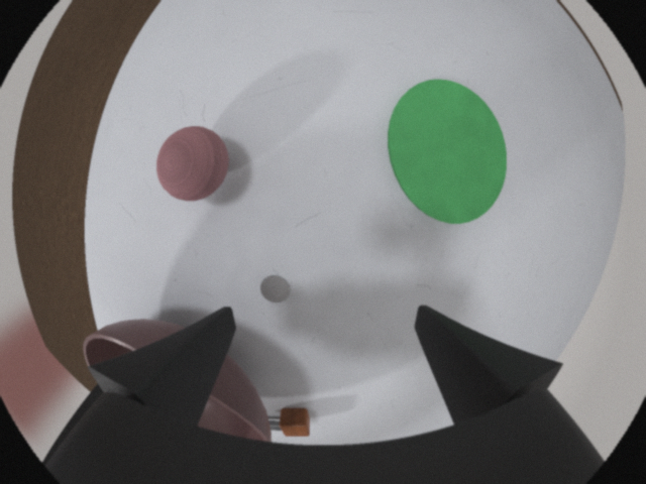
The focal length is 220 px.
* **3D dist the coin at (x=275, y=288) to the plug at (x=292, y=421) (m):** 0.149
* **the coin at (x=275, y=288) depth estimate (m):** 0.147
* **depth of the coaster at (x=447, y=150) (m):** 0.123
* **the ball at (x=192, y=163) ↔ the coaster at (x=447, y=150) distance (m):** 0.150
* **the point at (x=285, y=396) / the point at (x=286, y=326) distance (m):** 0.096
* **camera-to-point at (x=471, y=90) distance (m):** 0.113
